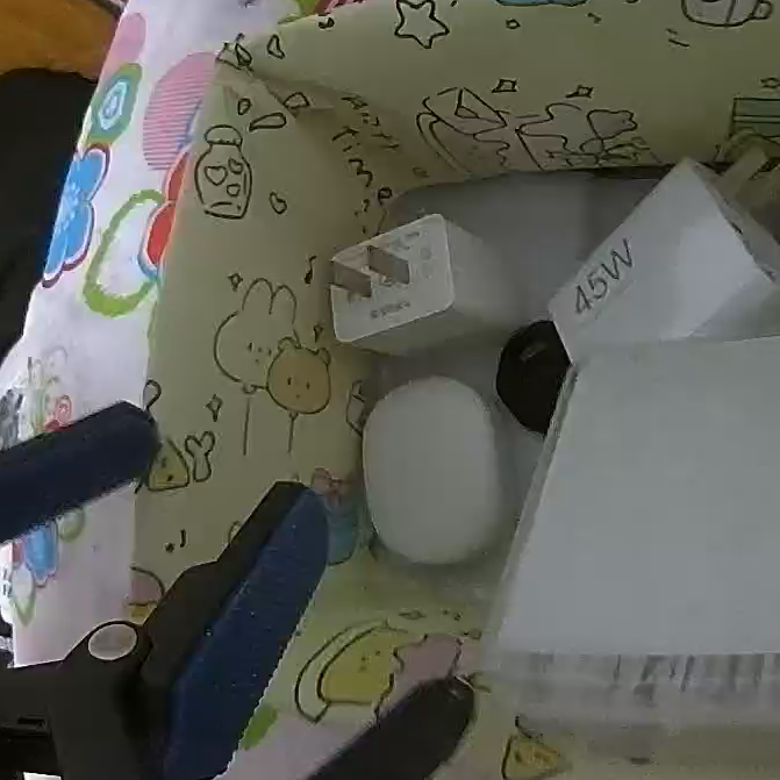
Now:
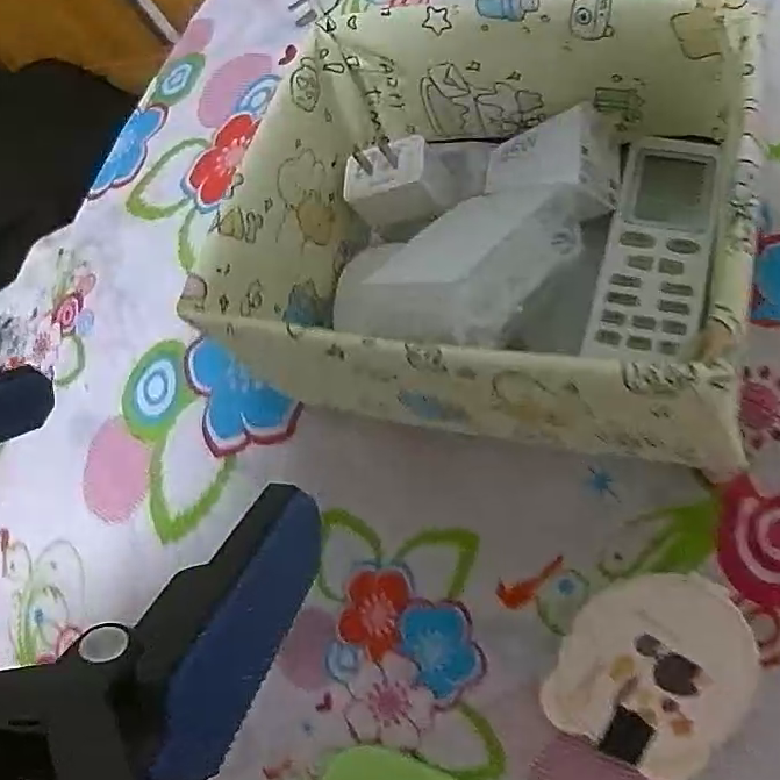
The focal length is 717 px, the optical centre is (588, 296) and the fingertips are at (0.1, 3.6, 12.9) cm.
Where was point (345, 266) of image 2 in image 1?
[368, 420]
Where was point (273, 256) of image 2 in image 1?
[248, 472]
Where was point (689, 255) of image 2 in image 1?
out of view
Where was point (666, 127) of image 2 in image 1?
out of view
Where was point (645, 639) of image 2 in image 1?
out of view
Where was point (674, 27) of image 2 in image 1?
out of view
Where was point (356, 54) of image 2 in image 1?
[298, 92]
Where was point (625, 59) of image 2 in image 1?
out of view
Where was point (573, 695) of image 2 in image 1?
out of view
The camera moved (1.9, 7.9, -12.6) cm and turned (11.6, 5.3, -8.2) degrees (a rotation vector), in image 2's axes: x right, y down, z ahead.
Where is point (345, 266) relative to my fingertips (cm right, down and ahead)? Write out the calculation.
In image 1: (368, 420)
Lens distortion: small
With the camera's turn undone = (368, 420) rotated by (-11.6, -5.3, 8.2) degrees = (251, 543)
Shift in y = 543 - 266 = 277 px
Pixels from centre = 543 - 296 = 247 px
Depth = (focal length · move down - pixels from centre · move ahead) / shift = (717 · 7.9 - 247 · (-12.6)) / 277 = (5664.3 - (-3112.2)) / 277 = 8776.5 / 277 = 31.7 cm
Right of the camera ≈ -11.2 cm
Down from the camera ≈ -1.4 cm
From the fingertips = (right, down, depth) - fingertips = (-11.2, -1.4, 31.7) - (0.1, 3.6, 12.9) = (-11.3, -5.0, 18.8) cm
Between the fingers? no
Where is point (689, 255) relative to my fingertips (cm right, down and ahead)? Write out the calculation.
In image 1: out of view, so can't triangulate
Depth ≈ 28.5 cm
Right of the camera = (x - centre x) · depth / focal length = (689 - 588) · 28.5 / 717 = 4.0 cm
Down from the camera = (y - centre y) · depth / focal length = (255 - 296) · 28.5 / 717 = -1.6 cm
From the fingertips = (right, down, depth) - fingertips = (4.0, -1.6, 28.5) - (0.1, 3.6, 12.9) = (3.9, -5.2, 15.6) cm
Between the fingers? no
